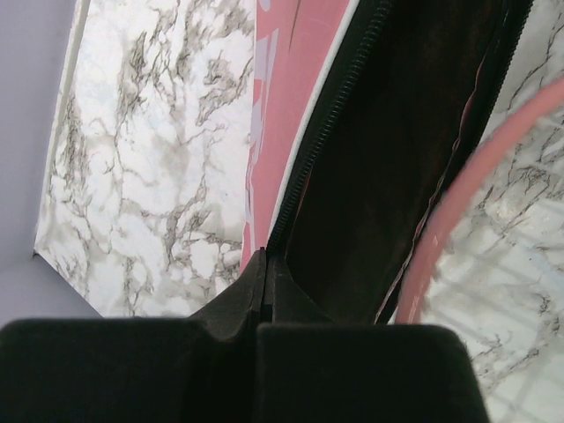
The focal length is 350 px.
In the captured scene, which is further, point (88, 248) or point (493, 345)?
point (88, 248)

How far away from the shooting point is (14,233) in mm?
535

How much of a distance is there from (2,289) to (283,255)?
63.4 cm

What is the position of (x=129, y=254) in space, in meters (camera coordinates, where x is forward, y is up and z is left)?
(0.474, -0.053, 0.213)

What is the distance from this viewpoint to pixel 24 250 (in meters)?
0.584

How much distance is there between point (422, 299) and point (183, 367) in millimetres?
315

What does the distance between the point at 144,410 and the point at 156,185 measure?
0.402 meters

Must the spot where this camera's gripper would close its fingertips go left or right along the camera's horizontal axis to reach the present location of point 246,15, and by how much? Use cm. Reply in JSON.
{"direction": "left", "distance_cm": 2.6}

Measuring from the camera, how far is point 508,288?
0.923ft

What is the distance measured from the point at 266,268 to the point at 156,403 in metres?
0.088

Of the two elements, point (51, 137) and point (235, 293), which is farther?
point (51, 137)

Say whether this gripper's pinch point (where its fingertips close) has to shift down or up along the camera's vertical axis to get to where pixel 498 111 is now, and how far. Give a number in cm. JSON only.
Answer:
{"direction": "up", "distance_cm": 9.2}

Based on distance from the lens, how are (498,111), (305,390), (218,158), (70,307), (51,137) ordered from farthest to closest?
(70,307), (51,137), (218,158), (498,111), (305,390)

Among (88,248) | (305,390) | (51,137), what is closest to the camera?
(305,390)

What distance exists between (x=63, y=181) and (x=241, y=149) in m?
0.301

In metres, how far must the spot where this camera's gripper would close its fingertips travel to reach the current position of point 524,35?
0.220

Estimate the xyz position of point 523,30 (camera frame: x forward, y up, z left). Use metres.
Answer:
(0.218, 0.118, -0.152)

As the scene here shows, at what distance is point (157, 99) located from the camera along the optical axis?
35.7 centimetres

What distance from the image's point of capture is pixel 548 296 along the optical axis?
0.271 meters

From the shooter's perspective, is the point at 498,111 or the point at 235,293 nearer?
the point at 235,293

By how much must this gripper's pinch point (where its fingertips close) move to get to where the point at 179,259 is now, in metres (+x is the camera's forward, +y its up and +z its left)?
(0.286, -0.036, 0.126)

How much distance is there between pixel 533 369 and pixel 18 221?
2.223 ft

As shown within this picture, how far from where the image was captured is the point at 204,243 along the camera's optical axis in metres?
0.407

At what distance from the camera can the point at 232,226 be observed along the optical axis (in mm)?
380

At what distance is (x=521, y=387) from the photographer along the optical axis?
0.309 m

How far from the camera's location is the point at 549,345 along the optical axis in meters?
0.285

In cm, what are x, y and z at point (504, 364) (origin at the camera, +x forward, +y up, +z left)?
(30.7, -13.4, -19.8)
